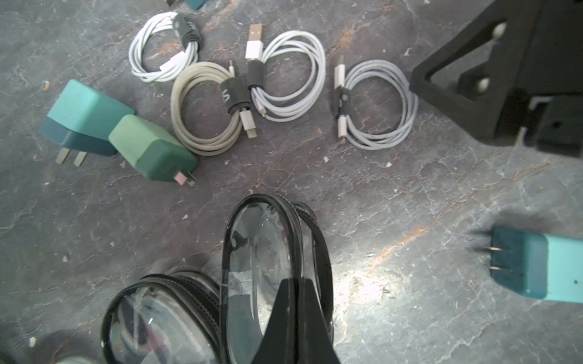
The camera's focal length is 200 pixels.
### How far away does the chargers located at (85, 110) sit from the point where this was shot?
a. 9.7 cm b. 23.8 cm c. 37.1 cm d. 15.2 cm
d. 15.2 cm

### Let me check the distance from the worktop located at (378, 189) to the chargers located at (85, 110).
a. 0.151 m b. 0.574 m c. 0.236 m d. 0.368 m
c. 0.236 m

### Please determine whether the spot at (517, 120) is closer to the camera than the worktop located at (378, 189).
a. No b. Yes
b. Yes

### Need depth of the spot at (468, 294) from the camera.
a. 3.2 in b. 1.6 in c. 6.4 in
c. 6.4 in

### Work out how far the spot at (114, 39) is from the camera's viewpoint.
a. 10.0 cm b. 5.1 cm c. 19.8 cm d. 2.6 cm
c. 19.8 cm

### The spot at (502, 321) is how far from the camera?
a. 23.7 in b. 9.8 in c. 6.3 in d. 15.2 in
c. 6.3 in

